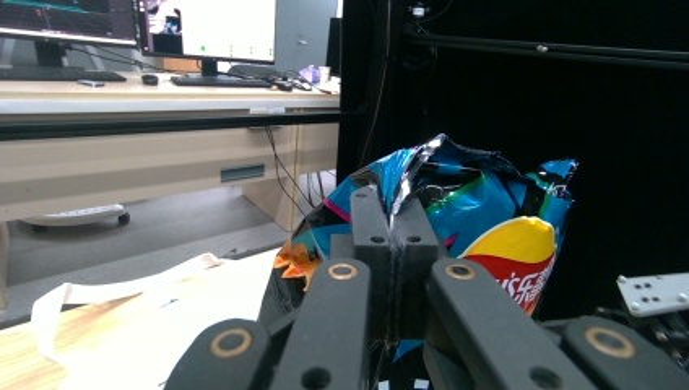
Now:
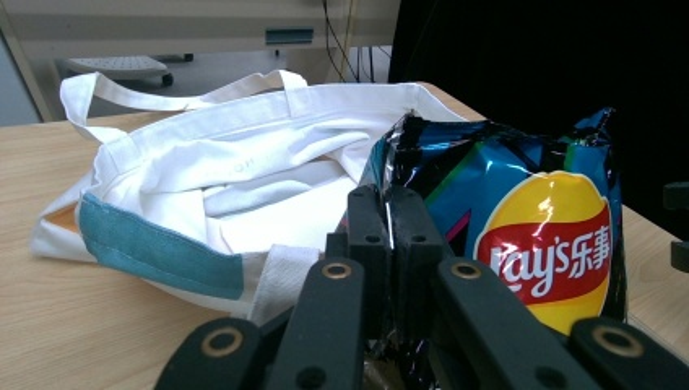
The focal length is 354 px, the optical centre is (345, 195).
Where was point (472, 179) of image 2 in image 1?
moved
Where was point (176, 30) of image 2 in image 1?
[135, 180]
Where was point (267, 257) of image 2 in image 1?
out of view
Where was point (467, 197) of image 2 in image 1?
moved
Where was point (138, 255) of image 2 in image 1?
out of view
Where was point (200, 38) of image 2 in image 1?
[158, 184]
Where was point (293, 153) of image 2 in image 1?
hidden
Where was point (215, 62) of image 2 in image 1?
[172, 196]
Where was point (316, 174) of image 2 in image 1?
hidden
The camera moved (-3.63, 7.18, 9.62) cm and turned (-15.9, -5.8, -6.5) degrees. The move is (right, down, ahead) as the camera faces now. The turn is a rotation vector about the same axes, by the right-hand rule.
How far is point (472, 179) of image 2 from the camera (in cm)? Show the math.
In image 1: it moved, so can't triangulate
Depth by eye ≈ 11.7 cm
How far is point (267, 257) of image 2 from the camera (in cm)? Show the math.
In image 1: out of view, so can't triangulate
Depth by eye ≈ 16.5 cm
